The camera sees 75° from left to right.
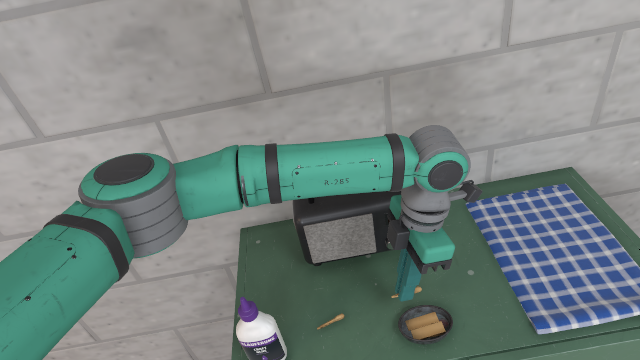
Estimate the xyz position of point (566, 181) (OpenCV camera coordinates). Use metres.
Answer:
(0.561, 0.003, 0.955)

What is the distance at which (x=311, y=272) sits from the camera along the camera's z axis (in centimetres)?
87.3

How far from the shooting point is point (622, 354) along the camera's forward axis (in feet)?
2.277

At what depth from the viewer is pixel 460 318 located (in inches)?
29.19

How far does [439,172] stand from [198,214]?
1.001ft

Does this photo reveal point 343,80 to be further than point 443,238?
Yes

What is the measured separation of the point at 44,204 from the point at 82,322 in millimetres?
445

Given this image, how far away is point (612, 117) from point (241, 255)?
870 mm

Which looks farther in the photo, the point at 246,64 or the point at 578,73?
the point at 578,73

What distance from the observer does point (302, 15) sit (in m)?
0.716

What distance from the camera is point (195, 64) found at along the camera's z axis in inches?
29.54

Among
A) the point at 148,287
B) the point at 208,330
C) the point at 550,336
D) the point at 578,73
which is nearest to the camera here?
the point at 550,336

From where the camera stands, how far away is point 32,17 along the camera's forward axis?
2.218 ft

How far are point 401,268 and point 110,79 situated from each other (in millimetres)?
609

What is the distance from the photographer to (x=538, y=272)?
78.3 centimetres

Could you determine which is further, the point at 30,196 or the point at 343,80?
the point at 30,196

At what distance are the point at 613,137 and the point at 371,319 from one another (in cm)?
69.3

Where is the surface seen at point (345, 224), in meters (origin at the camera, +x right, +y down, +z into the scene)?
(0.048, 0.084, 0.792)

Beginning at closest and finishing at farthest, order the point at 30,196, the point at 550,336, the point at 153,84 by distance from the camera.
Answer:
1. the point at 550,336
2. the point at 153,84
3. the point at 30,196

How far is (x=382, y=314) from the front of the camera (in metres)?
0.772

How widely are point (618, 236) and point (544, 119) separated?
0.895ft

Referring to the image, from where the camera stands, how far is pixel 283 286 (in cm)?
85.7

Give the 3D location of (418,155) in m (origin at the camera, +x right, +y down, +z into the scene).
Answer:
(0.126, -0.031, 0.535)
